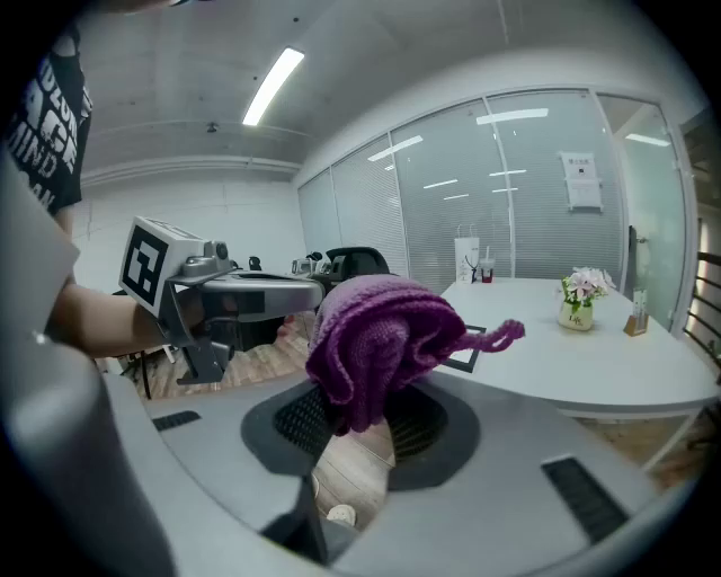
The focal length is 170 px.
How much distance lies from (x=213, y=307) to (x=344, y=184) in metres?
2.67

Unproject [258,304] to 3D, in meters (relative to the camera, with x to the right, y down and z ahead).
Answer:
(-0.086, 0.017, 0.128)

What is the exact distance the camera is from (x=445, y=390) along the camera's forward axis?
0.07 metres

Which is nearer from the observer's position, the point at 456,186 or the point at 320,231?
the point at 456,186

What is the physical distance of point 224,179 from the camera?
230.5 cm

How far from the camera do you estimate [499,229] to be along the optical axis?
1253 mm

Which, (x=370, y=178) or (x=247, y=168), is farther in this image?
(x=247, y=168)

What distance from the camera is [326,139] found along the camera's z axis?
7.526ft

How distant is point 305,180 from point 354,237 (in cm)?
163.3

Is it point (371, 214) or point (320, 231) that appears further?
point (320, 231)

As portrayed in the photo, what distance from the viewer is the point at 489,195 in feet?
4.04

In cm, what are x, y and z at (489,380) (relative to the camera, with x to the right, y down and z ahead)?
(27.3, 20.5, 28.6)

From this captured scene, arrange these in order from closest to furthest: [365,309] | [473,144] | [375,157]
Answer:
[365,309] < [473,144] < [375,157]

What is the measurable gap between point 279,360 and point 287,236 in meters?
2.42

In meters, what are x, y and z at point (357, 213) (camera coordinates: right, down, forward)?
(-0.061, -1.002, 2.295)

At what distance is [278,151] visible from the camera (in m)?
2.62

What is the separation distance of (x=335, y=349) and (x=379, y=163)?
7.864 ft

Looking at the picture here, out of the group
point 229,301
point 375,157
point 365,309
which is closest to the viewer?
point 365,309

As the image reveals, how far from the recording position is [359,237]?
2.36m

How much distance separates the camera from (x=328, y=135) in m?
2.24

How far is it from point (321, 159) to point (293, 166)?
0.72m

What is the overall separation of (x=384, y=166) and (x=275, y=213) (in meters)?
2.27

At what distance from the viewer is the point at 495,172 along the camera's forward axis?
1128 mm
